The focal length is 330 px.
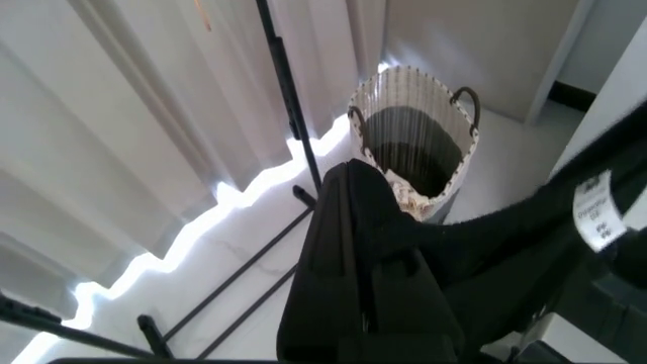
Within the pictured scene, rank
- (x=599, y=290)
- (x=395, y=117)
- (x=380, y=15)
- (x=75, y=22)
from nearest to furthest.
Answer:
(x=599, y=290)
(x=75, y=22)
(x=395, y=117)
(x=380, y=15)

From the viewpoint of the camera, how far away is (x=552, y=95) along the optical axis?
1.45 m

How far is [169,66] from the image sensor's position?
94.3 cm

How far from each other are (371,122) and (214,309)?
83.5cm

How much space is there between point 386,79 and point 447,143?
0.934ft

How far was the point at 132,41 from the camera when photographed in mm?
866

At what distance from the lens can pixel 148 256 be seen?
1253 millimetres

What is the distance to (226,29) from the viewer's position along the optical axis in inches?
38.51

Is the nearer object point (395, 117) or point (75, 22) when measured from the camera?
point (75, 22)

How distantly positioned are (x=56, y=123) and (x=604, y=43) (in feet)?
5.91

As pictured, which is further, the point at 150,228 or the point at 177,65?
the point at 150,228

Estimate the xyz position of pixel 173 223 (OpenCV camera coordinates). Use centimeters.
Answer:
(-55.9, 15.6, 125.1)

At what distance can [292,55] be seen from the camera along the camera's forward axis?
1198mm

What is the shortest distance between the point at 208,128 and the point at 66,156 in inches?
16.30

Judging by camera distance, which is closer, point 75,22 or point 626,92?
point 626,92

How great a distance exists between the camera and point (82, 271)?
1145mm

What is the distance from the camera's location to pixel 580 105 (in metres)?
1.39

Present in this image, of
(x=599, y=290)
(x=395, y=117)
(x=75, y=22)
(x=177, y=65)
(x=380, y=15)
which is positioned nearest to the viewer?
(x=599, y=290)

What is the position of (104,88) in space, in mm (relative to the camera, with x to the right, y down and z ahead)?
(-578, -253, 877)

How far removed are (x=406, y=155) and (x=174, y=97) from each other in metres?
0.83

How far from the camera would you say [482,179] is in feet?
4.20

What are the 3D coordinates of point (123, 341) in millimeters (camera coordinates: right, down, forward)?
(-655, 528, 1090)

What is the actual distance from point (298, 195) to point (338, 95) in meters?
0.50
